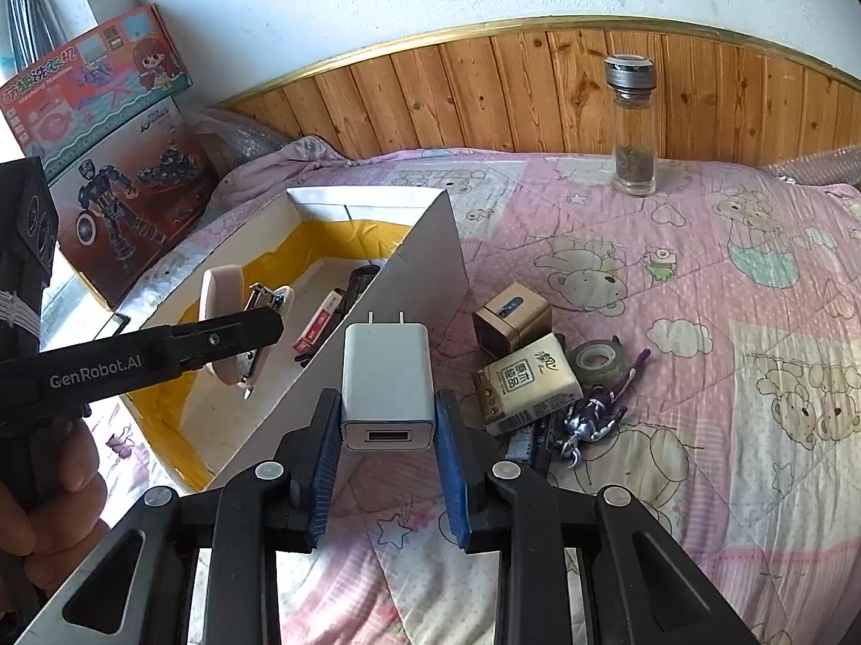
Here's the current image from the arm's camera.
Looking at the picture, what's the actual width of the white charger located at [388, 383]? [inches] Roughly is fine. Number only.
1
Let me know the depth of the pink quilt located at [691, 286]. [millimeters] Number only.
286
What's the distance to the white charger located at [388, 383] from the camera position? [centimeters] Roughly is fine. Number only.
12
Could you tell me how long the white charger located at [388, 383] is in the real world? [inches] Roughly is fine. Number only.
2
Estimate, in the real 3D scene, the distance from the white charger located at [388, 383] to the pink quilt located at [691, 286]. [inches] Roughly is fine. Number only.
14
